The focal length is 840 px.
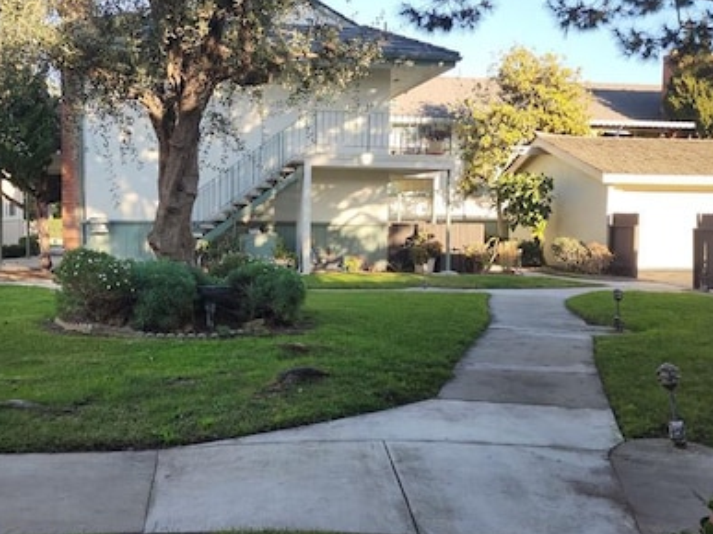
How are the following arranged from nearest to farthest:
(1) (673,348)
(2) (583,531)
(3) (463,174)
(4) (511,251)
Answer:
(2) (583,531), (1) (673,348), (4) (511,251), (3) (463,174)

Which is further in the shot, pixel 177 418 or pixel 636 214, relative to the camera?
pixel 636 214

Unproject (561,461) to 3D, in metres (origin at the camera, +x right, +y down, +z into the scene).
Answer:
(1.42, 1.35, 5.96)

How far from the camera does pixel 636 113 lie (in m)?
37.3

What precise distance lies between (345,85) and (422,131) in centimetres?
1951

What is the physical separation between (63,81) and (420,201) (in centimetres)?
1843

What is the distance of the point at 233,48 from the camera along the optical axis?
989 cm

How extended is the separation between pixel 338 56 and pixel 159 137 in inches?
104

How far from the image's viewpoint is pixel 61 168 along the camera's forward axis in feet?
78.1

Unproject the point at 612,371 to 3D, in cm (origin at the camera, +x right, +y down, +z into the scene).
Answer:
(271, 110, 909)

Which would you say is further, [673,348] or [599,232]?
[599,232]

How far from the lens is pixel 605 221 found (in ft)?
79.4

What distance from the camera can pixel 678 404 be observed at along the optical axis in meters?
7.62

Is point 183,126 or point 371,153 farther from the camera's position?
point 371,153

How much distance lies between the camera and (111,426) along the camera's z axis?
20.6 feet

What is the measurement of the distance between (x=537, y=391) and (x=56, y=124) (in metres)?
18.1

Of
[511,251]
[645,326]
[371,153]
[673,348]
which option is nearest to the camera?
[673,348]

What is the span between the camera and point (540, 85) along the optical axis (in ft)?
105

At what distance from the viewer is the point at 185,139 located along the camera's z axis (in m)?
11.0

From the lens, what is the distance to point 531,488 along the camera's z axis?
533cm

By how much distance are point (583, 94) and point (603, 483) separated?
96.2ft

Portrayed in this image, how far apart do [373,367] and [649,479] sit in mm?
3401

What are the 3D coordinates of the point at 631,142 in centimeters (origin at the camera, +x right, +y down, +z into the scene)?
(877, -400, 2732)
